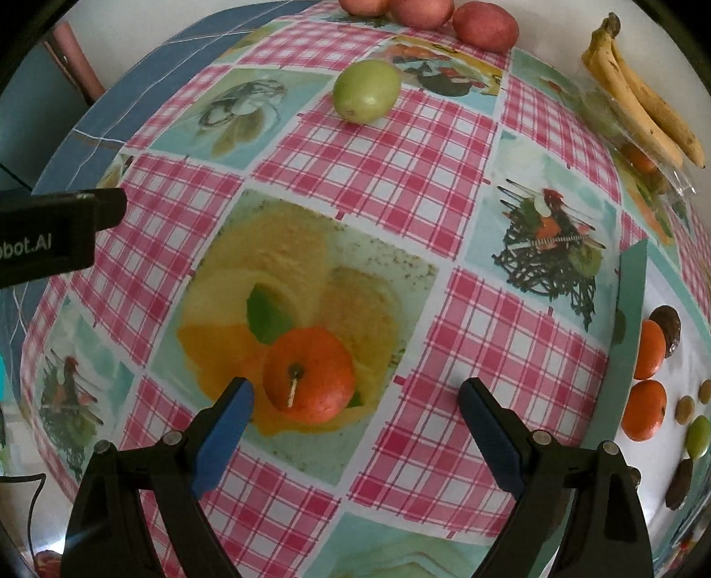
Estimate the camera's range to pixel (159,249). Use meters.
0.131
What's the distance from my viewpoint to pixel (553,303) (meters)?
0.122
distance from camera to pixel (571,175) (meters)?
0.143
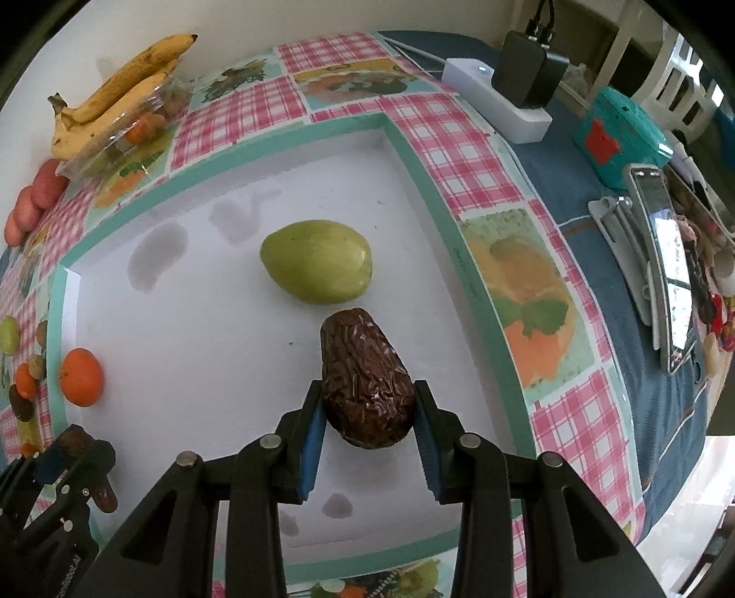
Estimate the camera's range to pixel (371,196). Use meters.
0.155
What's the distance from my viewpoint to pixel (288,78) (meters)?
0.208
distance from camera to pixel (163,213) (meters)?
0.152
